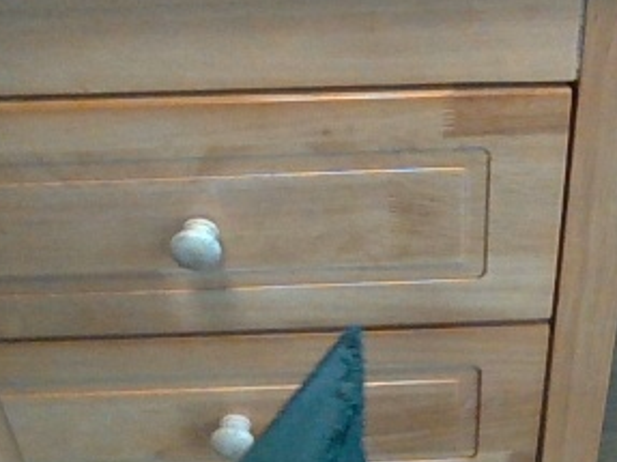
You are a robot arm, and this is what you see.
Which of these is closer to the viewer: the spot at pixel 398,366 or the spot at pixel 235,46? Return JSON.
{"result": "spot at pixel 235,46"}
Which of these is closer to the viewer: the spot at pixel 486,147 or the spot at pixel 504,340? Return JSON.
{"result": "spot at pixel 486,147"}
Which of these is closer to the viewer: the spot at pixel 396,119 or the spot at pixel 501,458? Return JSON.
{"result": "spot at pixel 396,119"}
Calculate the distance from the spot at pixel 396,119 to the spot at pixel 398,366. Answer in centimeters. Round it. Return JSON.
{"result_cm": 17}
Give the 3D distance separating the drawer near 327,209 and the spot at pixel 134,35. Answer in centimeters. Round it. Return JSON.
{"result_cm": 13}
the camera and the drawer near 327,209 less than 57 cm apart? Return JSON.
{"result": true}
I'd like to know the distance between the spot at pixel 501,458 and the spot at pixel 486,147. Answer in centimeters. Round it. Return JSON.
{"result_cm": 24}
